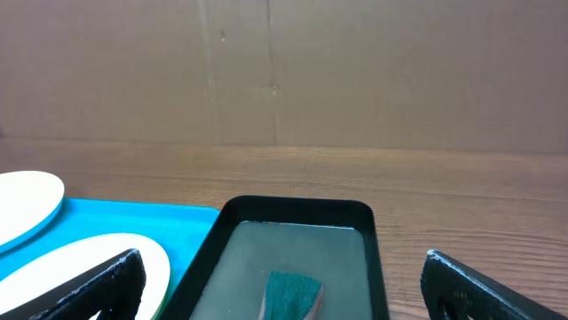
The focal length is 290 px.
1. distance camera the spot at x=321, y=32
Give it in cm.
about 54.1 centimeters
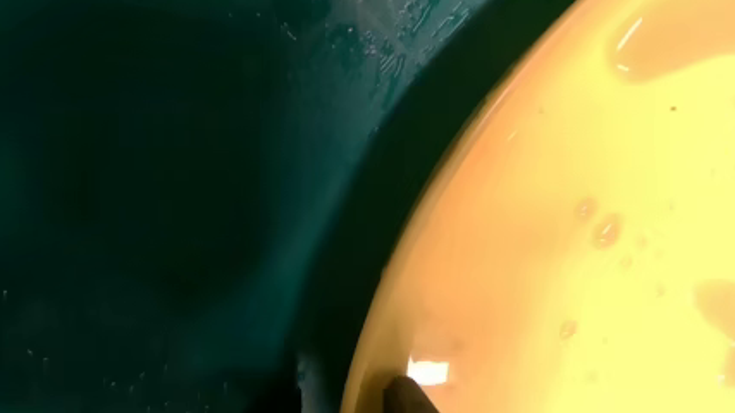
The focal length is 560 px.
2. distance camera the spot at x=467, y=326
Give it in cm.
about 9.5 centimeters
